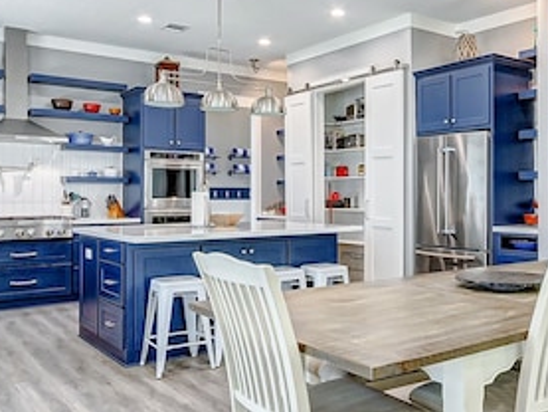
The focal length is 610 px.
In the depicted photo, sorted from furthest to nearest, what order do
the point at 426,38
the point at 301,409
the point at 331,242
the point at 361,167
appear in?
the point at 361,167
the point at 426,38
the point at 331,242
the point at 301,409

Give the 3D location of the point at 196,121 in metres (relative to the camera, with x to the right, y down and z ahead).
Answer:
(-0.90, -1.03, 7.51)

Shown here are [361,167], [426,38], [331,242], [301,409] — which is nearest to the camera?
[301,409]

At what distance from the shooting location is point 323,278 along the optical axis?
4.43 m

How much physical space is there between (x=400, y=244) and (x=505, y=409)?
3.99m

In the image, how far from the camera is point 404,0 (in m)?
5.42

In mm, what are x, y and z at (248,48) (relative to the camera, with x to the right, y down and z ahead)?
(-287, -1934, 7469)

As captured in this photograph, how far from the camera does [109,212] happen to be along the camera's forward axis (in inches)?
295

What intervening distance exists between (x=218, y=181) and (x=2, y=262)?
2822mm

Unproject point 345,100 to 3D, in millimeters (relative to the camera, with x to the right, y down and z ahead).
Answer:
(919, -1342, 7586)

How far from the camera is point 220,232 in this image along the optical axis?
4.41 m

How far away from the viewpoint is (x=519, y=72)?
5169 mm

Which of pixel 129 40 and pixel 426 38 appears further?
pixel 129 40

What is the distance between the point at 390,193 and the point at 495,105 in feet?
4.67

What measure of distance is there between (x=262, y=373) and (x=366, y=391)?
48cm

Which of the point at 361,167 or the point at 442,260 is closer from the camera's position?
the point at 442,260

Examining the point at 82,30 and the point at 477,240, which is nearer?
the point at 477,240

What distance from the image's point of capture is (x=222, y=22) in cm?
636

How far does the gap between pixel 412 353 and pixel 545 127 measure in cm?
353

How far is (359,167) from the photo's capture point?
23.3 ft

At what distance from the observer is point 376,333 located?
72.3 inches

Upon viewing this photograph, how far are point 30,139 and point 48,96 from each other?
837mm

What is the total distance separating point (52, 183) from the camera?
7.21 meters
